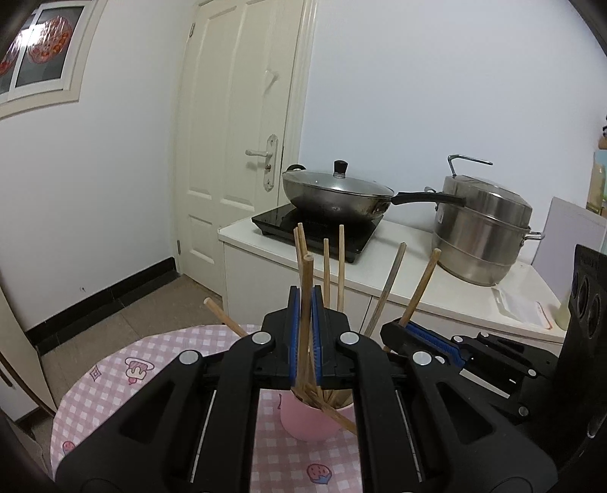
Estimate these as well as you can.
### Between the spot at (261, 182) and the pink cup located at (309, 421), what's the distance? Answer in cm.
99.1 cm

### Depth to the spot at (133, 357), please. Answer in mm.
251 mm

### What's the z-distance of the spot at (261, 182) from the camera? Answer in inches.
41.2 in

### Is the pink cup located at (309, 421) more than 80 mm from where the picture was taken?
Yes

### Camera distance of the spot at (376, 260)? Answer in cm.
52.9 cm

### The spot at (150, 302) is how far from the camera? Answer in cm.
123.5 cm

